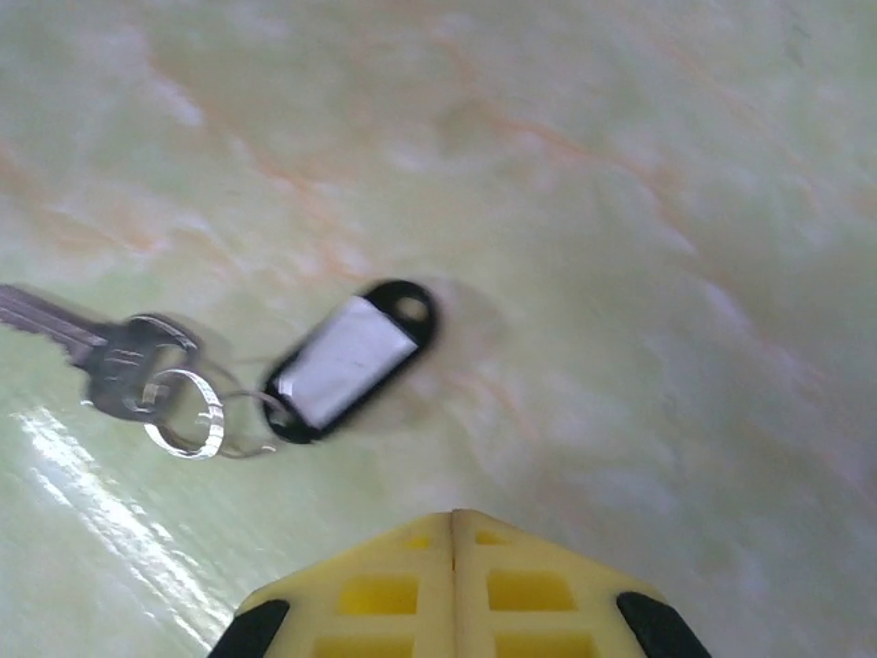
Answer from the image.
Rotating the image by a half turn, which half holds the silver key @ (117, 368), right or left? Answer: right
If you average the pixel positions of the black-rimmed tag @ (352, 358) and the silver key @ (117, 368), is the result to the left or right of the silver key @ (117, 368)? Answer: right
